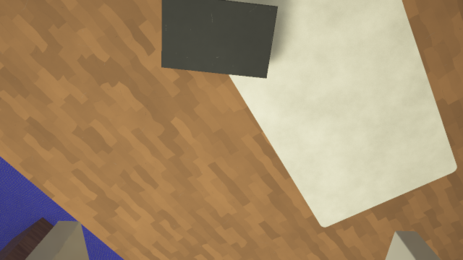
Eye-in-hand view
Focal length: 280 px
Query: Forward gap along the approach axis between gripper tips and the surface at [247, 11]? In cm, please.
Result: 24.1 cm
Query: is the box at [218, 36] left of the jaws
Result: Yes
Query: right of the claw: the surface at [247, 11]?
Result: Yes
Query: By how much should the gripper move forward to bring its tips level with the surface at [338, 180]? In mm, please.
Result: 290 mm
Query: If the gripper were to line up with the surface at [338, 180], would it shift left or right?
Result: Right
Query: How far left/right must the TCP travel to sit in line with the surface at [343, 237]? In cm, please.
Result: 18.6 cm right
